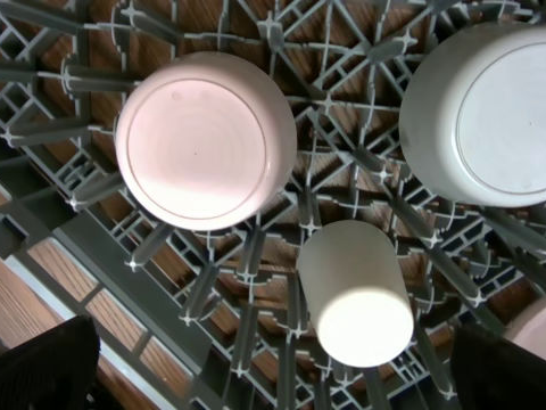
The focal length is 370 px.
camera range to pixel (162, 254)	32.7 cm.
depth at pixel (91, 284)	27.5 cm.
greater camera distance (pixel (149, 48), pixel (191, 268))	Pixel (191, 268).
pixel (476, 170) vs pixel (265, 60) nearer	Pixel (476, 170).
